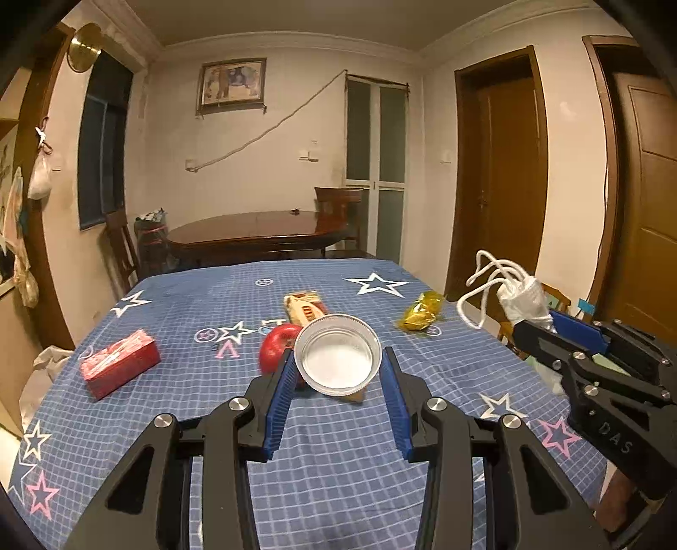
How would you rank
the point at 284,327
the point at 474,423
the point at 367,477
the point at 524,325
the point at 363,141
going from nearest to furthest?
the point at 474,423 < the point at 524,325 < the point at 367,477 < the point at 284,327 < the point at 363,141

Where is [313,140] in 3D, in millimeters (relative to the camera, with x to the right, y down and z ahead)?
(-206, -1245, 1924)

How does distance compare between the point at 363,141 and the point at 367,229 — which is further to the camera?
the point at 367,229

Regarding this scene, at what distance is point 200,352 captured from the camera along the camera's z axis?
13.14 inches

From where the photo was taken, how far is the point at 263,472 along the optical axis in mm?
181

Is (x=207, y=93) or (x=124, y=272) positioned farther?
(x=207, y=93)

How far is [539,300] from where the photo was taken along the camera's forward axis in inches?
4.83

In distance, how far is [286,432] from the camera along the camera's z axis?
227 mm

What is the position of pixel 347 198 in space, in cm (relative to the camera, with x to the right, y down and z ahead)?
(7.5, -71.9, 199.2)

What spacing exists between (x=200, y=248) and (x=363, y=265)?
716 mm

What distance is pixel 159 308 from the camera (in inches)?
17.75

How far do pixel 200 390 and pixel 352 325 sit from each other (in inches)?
9.52

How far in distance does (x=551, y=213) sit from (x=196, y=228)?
6.676 feet

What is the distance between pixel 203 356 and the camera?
326mm

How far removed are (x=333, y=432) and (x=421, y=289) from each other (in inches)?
16.63

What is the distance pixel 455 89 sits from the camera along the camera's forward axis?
149.4 cm

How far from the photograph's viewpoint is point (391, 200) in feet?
7.703
